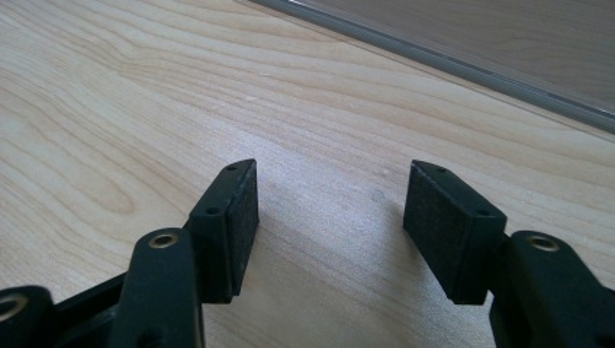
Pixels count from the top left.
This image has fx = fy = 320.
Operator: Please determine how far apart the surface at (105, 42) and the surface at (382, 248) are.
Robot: 15.9 cm
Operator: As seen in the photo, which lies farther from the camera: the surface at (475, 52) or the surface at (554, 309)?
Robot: the surface at (475, 52)
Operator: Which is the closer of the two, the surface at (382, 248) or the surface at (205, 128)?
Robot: the surface at (382, 248)
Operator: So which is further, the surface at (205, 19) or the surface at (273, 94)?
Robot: the surface at (205, 19)
